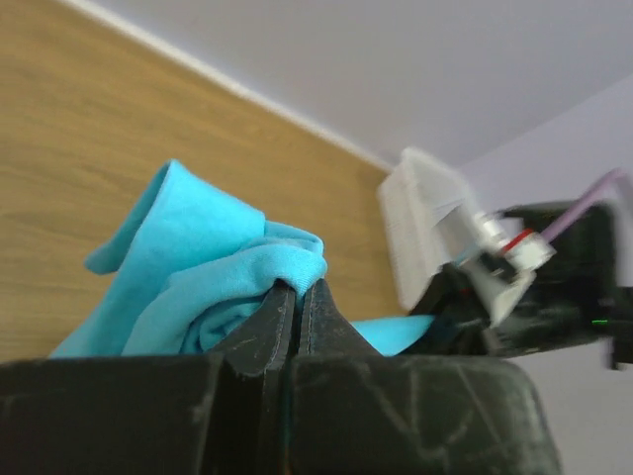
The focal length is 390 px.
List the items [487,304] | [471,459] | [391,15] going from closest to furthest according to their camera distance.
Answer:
[471,459] → [487,304] → [391,15]

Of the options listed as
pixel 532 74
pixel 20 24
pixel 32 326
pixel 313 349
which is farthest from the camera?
pixel 532 74

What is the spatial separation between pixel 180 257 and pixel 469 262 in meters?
0.182

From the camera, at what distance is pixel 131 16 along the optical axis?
1.765 feet

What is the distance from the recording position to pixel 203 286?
0.125m

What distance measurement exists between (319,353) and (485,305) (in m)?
0.228

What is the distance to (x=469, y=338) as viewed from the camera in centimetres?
27.7

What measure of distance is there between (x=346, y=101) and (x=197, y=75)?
272mm

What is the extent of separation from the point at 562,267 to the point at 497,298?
71 millimetres

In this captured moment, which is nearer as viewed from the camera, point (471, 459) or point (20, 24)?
point (471, 459)

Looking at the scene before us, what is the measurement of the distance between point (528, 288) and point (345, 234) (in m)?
0.422

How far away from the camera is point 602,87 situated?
2.435 ft

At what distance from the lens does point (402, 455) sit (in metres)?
0.029

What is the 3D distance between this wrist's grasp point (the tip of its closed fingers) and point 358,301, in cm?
53.0

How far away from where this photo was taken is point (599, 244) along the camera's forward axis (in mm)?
279

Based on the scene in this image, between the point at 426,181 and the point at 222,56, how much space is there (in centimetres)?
50.2

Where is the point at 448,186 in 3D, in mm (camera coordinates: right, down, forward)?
(304, -133, 908)

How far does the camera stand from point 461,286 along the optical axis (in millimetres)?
287

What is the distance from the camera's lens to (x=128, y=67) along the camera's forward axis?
51.7 centimetres

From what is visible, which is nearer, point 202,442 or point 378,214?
point 202,442

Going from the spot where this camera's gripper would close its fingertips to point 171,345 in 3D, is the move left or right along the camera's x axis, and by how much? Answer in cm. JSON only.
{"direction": "left", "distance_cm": 4.4}

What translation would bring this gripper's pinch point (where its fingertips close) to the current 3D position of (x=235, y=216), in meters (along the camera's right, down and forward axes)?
(-0.027, -0.027, 0.004)

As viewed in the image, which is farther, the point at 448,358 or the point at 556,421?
the point at 556,421

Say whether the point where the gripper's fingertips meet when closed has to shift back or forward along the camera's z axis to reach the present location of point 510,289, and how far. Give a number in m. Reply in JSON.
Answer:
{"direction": "forward", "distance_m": 0.110}

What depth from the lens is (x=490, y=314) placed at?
0.270m

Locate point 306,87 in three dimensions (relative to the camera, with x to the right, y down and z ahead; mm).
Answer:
(-23, -277, 686)

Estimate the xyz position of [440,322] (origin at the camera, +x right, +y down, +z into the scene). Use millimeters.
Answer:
(91, 59, 291)
